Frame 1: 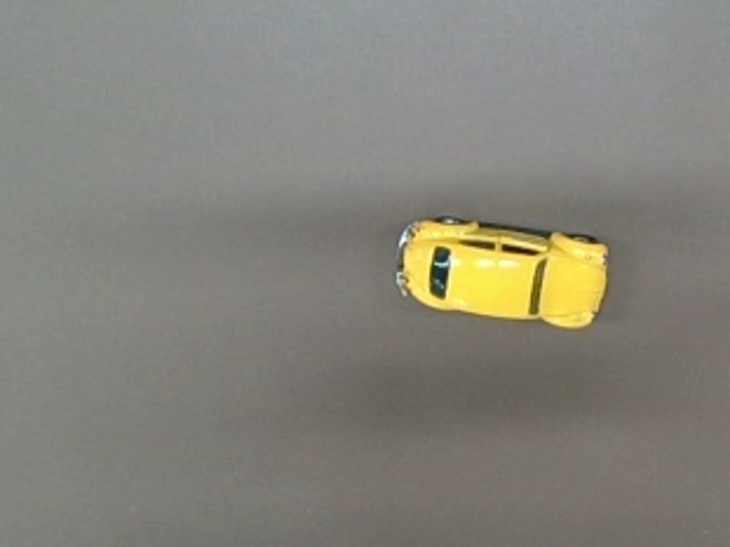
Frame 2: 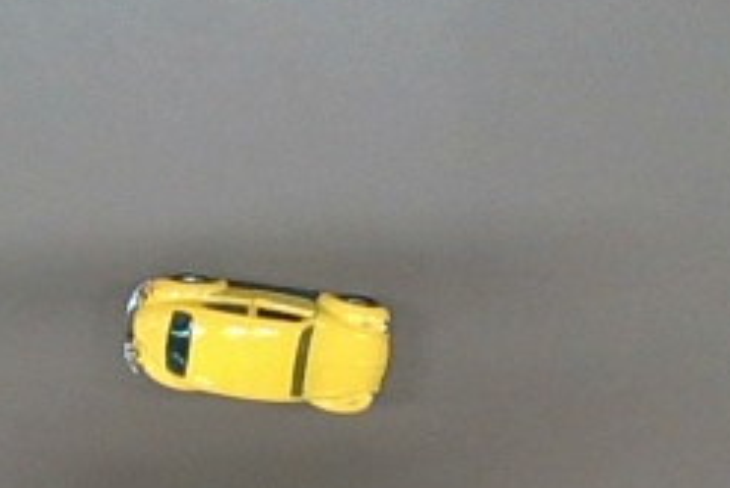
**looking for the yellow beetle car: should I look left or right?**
Left.

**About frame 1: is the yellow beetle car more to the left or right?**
Right.

